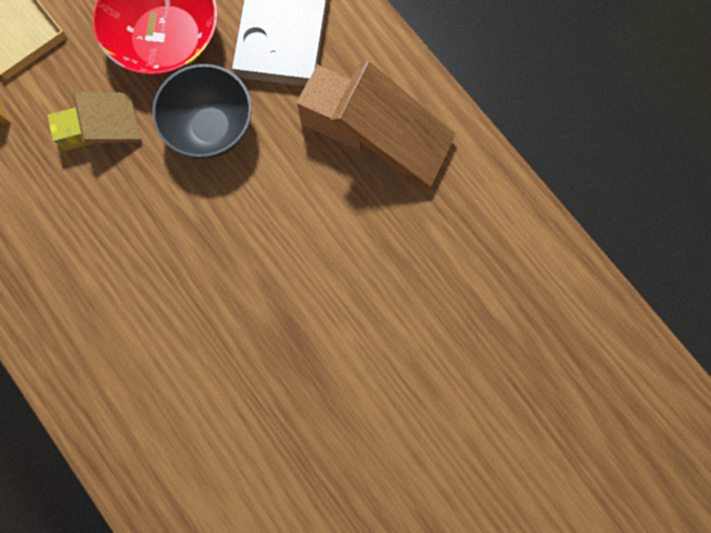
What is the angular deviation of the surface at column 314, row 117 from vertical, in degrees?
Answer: 1
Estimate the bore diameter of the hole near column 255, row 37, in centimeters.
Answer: 3.6
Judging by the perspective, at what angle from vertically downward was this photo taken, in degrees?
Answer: 11
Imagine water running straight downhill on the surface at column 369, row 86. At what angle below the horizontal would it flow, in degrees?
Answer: 35
